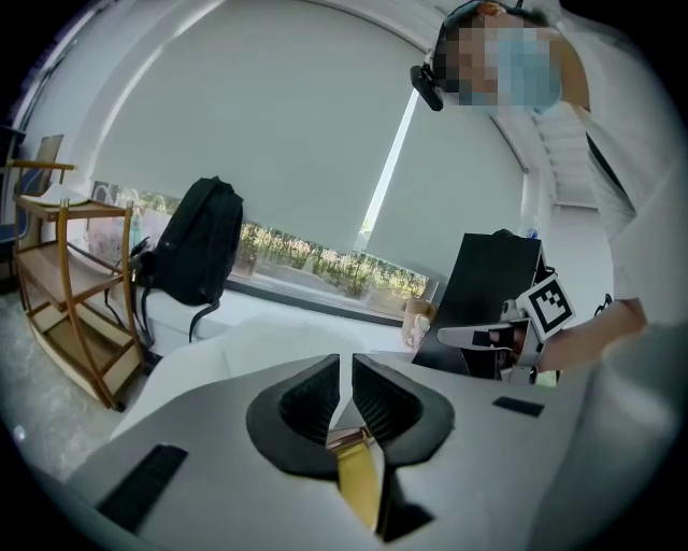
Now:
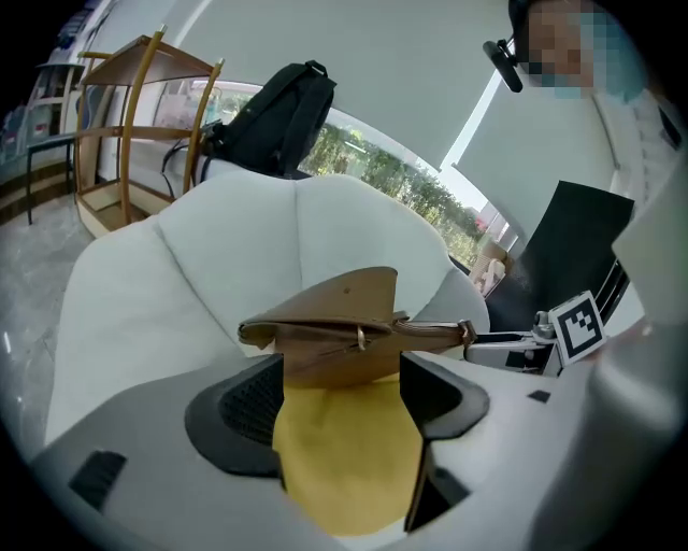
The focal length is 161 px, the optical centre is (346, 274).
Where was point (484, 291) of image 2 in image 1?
[414, 344]
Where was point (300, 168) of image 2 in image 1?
[229, 276]
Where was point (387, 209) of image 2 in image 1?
[299, 333]
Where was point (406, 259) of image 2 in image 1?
hidden
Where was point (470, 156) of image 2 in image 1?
[376, 236]
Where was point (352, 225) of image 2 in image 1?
[274, 363]
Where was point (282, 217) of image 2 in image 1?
[220, 379]
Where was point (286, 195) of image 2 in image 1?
[217, 358]
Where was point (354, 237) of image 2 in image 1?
hidden
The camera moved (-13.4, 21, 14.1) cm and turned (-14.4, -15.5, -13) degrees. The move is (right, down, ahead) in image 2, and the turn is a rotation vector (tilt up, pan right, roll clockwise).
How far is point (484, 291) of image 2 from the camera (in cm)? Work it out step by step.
Match in image 1: (414, 344)
Lens distortion: too large to triangulate
Depth by eye: about 62.4 cm
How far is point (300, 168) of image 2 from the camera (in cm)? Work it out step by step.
Match in image 1: (229, 276)
Lens distortion: too large to triangulate
Depth by eye: about 68.1 cm
